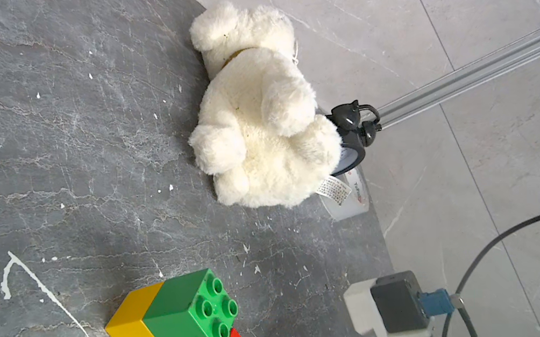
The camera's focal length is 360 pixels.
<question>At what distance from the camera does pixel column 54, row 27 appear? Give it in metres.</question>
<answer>It's about 0.269 metres away.</answer>
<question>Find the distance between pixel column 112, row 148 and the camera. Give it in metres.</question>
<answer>I'd estimate 0.276 metres.</answer>
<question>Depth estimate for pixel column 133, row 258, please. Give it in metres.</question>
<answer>It's 0.255 metres away.</answer>
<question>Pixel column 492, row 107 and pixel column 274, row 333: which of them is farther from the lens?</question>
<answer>I think pixel column 492, row 107.</answer>
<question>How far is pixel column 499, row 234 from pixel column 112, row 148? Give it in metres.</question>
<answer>About 0.777 metres apart.</answer>
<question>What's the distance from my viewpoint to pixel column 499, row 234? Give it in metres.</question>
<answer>The depth is 0.812 metres.</answer>
